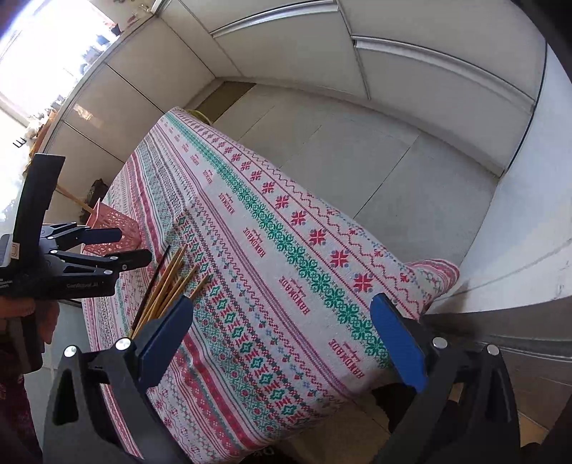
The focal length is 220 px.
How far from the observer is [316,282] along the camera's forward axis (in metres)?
0.181

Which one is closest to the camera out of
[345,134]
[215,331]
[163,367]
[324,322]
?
[163,367]

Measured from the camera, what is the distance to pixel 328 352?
0.156m

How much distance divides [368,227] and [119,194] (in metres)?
0.657

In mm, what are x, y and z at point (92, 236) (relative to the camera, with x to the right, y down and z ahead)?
(-224, 0, 189)

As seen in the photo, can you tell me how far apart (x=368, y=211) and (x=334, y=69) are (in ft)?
1.419

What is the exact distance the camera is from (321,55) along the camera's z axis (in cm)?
46.5

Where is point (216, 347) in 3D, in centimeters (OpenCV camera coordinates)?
(-6.8, 11.6, 20.1)

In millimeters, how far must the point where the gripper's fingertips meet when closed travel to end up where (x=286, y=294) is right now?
64

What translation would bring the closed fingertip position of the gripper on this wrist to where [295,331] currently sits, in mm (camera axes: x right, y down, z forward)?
(10, 44, 45)

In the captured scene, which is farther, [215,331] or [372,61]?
[372,61]

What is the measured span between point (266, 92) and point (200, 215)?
915 mm

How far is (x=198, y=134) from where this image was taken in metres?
0.376

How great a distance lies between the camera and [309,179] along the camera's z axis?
24.26 inches

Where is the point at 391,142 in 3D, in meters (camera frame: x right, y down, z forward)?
(0.316, -0.272, 0.537)

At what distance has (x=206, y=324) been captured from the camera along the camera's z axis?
21.8 centimetres

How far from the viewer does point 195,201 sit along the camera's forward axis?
290 mm

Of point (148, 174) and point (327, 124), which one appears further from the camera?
point (327, 124)

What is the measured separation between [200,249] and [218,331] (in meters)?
0.104

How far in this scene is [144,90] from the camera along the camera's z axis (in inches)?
34.84

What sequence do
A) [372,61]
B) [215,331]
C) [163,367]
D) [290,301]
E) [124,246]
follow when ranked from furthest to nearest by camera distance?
[372,61]
[124,246]
[215,331]
[290,301]
[163,367]

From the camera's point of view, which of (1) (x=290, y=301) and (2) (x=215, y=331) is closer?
(1) (x=290, y=301)

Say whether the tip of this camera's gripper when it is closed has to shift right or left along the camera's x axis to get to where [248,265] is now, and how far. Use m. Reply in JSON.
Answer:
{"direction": "left", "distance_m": 0.035}

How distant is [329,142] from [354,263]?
0.562 m

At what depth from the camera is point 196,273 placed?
250 mm

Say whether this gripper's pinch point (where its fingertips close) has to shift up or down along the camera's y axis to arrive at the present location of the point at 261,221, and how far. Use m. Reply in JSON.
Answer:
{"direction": "up", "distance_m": 0.052}

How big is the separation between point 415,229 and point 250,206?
0.397m
